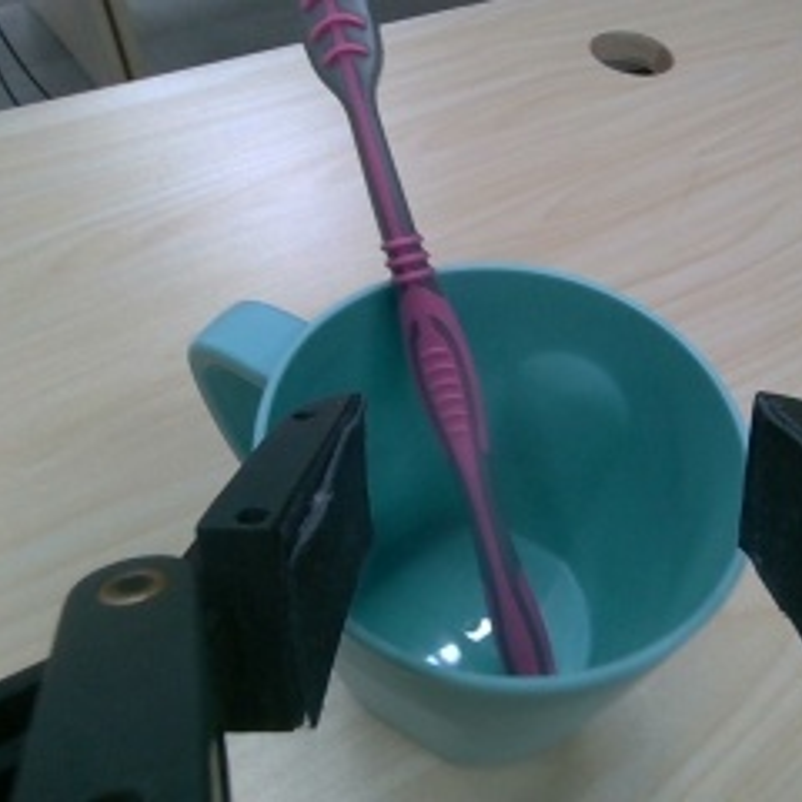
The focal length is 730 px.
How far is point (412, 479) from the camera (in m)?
0.192
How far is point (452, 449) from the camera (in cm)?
15.5
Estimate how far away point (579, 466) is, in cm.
18.7
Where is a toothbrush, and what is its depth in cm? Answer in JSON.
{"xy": [442, 375], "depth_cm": 14.9}
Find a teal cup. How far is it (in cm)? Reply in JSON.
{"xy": [613, 412], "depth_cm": 16.8}
